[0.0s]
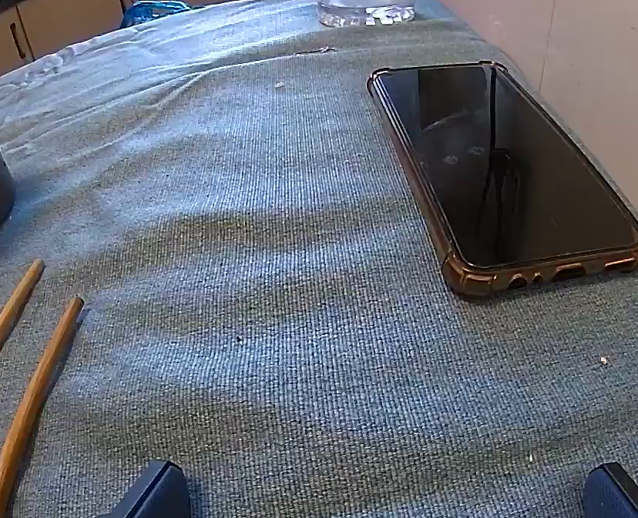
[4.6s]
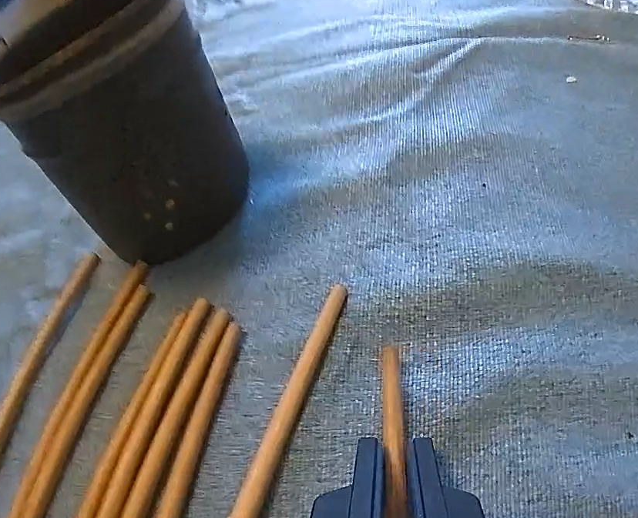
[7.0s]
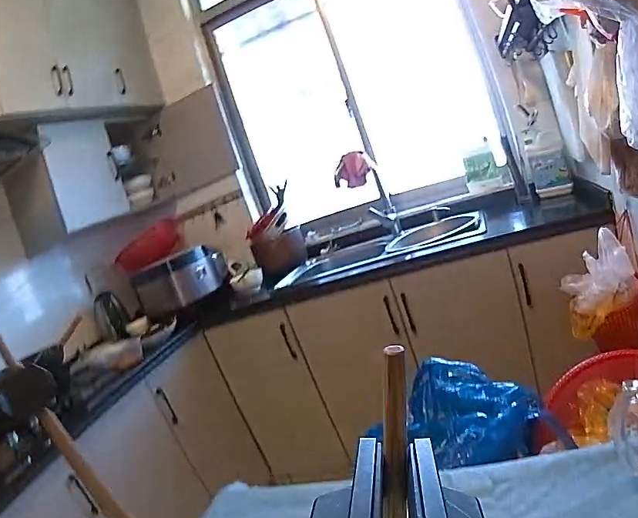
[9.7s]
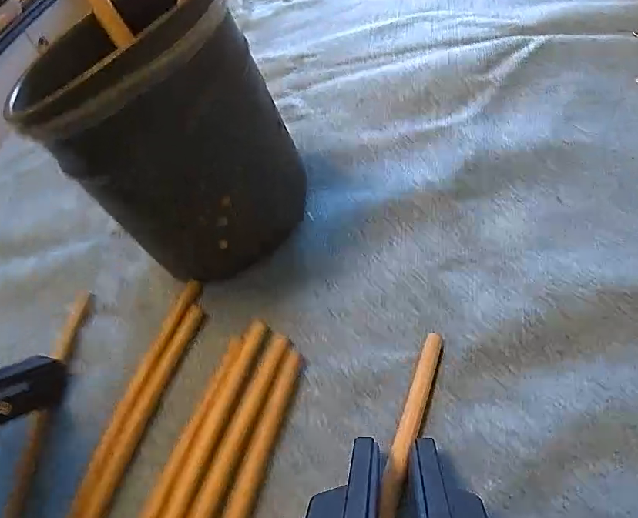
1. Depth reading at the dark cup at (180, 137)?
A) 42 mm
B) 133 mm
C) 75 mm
B)
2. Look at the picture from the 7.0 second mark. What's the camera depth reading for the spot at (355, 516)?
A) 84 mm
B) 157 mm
A)
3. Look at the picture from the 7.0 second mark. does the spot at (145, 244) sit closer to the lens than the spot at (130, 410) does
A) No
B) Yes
A)
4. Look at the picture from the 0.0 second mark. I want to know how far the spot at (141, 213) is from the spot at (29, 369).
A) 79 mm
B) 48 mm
A)
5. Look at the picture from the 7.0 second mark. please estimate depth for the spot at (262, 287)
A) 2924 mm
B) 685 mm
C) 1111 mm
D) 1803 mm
D)
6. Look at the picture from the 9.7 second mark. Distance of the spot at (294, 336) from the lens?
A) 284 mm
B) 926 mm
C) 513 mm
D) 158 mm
D)
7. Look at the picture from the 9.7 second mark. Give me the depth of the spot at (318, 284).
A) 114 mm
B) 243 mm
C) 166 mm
C)
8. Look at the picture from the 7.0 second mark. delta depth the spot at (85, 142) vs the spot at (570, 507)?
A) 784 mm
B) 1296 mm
B)
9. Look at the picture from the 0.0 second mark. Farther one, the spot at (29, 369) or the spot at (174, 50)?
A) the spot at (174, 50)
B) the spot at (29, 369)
A)
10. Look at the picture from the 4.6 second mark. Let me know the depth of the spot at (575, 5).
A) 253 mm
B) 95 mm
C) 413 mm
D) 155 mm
A)
